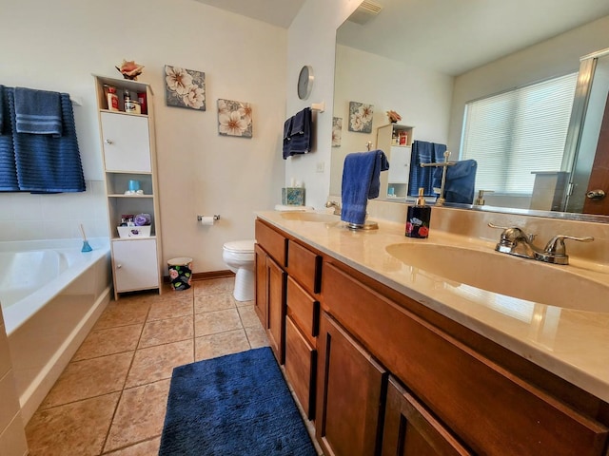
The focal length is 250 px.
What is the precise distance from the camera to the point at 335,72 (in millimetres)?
1679

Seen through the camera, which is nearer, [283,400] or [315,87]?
[283,400]

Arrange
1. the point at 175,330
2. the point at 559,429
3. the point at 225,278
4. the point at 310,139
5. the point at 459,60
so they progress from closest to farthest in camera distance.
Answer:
the point at 559,429, the point at 459,60, the point at 175,330, the point at 310,139, the point at 225,278

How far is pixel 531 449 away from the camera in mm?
314

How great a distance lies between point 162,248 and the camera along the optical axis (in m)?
2.38

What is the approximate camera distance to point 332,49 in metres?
1.71

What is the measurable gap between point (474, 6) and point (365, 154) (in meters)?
0.62

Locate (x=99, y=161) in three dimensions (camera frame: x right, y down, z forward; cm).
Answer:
(-171, -56, 209)

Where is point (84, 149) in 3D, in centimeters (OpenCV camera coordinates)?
(-179, -64, 204)

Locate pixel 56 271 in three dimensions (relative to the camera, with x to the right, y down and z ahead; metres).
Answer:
(-1.87, 0.33, 1.89)

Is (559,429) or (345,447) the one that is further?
(345,447)

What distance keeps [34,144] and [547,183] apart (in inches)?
116

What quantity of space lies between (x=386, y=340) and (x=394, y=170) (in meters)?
1.00

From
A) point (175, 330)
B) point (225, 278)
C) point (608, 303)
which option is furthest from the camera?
point (225, 278)

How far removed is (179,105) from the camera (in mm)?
2252

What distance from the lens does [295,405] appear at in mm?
1161

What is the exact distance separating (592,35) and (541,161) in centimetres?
32

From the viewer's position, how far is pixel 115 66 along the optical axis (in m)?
2.04

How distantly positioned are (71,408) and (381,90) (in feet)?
7.00

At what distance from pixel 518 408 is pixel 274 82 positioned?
287cm

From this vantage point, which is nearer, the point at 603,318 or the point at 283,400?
the point at 603,318

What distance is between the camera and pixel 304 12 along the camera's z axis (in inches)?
83.8

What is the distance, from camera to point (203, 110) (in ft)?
7.70
